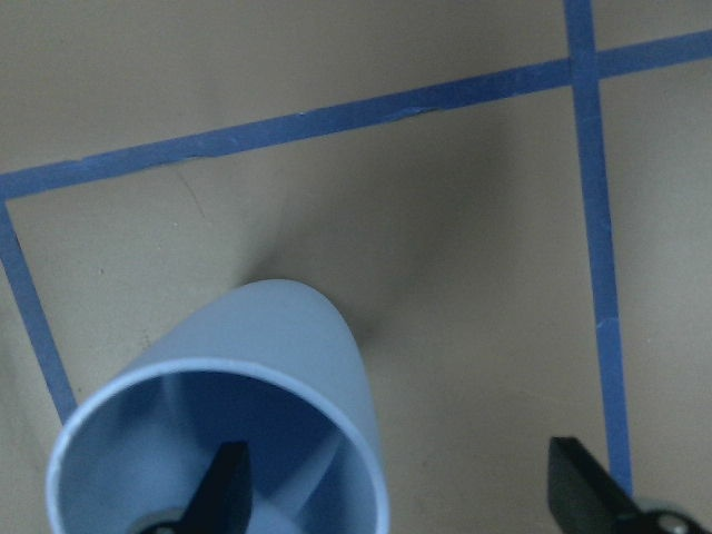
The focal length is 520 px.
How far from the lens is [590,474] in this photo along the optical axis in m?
0.123

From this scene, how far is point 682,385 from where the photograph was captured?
22.1 cm

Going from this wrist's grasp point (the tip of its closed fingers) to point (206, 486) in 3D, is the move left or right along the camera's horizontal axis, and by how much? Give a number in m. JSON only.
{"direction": "left", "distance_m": 0.048}

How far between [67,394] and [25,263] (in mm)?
59

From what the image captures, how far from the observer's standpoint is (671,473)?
0.231m

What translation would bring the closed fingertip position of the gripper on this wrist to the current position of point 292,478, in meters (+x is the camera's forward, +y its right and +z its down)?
(0.018, -0.035, 0.015)

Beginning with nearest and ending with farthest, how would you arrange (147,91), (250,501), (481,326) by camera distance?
1. (250,501)
2. (147,91)
3. (481,326)

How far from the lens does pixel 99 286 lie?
210 millimetres

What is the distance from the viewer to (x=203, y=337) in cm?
13.3

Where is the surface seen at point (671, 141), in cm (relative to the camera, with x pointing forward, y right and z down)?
(19.5, 11.9, -4.8)

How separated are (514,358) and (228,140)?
0.476 ft

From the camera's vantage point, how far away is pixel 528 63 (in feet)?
0.617

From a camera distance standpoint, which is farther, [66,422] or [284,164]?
[66,422]

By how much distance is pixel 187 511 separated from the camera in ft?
0.370

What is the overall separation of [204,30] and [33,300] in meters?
0.128

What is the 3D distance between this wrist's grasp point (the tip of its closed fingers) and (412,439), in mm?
70

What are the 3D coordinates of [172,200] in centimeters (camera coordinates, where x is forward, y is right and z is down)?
(20.1, -7.2, -2.6)

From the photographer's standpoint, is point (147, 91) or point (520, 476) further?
point (520, 476)

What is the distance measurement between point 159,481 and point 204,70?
14.0cm

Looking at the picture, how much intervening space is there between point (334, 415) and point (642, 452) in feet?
0.598

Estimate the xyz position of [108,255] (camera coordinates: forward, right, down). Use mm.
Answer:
(206, -99, -5)

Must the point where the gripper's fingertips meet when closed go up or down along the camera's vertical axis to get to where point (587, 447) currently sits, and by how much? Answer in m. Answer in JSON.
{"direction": "down", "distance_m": 0.021}

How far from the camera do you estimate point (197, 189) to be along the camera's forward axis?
200 millimetres

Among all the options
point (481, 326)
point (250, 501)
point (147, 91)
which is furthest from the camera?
point (481, 326)

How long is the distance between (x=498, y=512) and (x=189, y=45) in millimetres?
235

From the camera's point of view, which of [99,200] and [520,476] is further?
[520,476]

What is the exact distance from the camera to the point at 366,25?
7.27 inches
